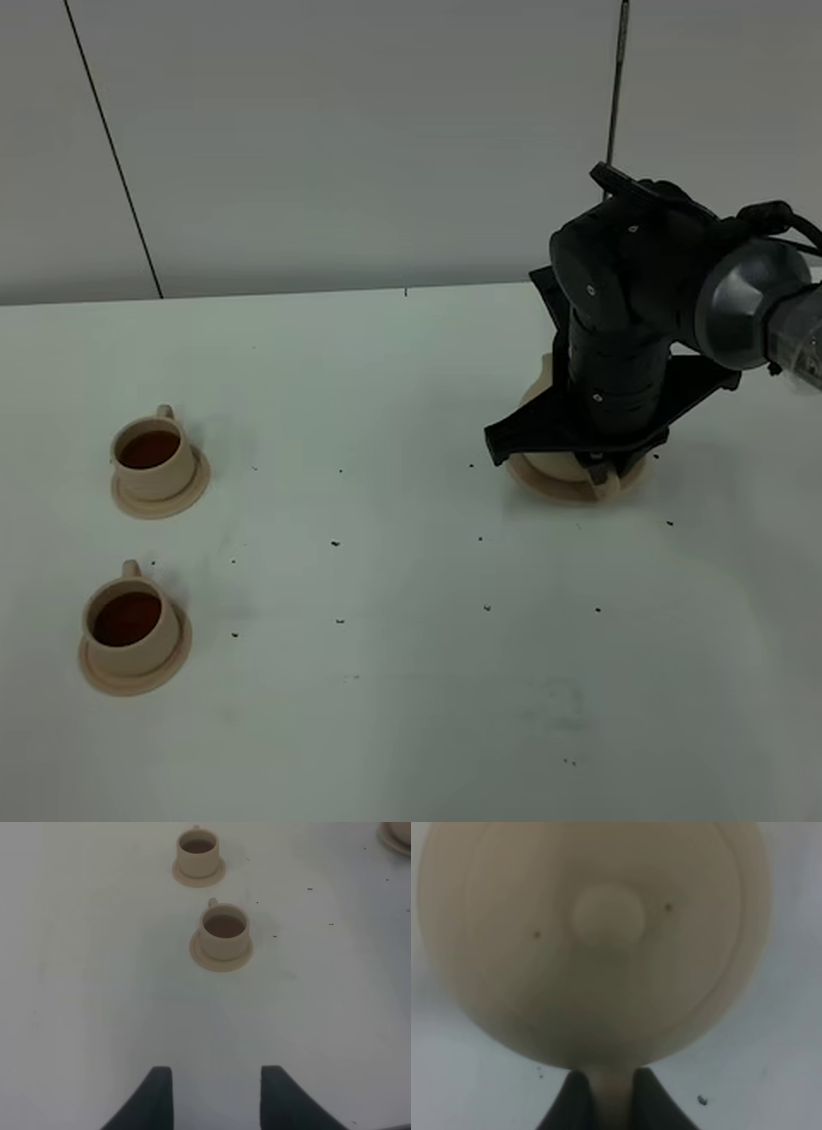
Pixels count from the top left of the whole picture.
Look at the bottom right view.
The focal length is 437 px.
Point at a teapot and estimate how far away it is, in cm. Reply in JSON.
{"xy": [596, 934], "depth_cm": 14.6}
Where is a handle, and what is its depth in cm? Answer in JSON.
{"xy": [610, 1109], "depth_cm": 10.7}
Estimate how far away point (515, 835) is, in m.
0.14
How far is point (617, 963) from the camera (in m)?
0.15
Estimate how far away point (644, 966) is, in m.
0.15
